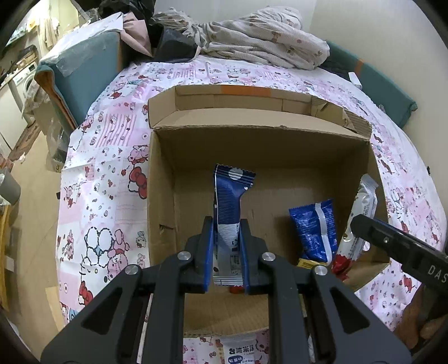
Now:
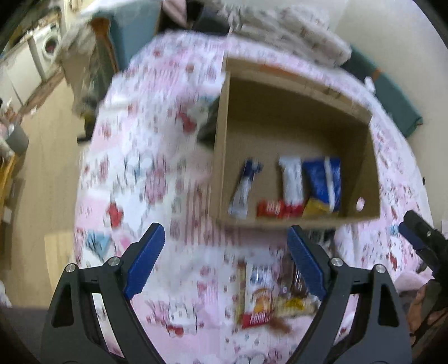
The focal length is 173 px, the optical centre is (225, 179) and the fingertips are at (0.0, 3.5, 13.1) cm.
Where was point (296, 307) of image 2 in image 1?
out of view
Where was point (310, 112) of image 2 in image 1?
[287, 147]
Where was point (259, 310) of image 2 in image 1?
out of view
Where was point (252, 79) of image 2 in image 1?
[194, 123]
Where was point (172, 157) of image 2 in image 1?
[129, 229]
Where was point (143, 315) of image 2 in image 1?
out of view
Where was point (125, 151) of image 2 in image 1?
[84, 224]
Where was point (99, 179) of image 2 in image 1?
[67, 255]
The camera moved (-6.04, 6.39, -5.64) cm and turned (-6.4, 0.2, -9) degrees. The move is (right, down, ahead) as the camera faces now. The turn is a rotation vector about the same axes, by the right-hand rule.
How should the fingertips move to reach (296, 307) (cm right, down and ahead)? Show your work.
Same point in image 1: out of view, so can't triangulate
Depth ≈ 18.8 cm
Right of the camera ≈ 10.6 cm
Down from the camera ≈ 19.0 cm
Offset = (right, down, depth) − fingertips = (10.6, 19.0, 18.8) − (0.0, 3.5, 13.1) = (10.6, 15.5, 5.7) cm
Would the fingertips close on that exact spot? no
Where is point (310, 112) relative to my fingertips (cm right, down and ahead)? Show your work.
Same point in image 1: (287, 147)
Lens distortion: too large to triangulate
Depth ≈ 25.1 cm
Right of the camera ≈ 14.4 cm
Down from the camera ≈ -11.2 cm
Offset = (right, down, depth) − fingertips = (14.4, -11.2, 25.1) − (0.0, 3.5, 13.1) = (14.4, -14.7, 12.0) cm
Would the fingertips close on that exact spot? no
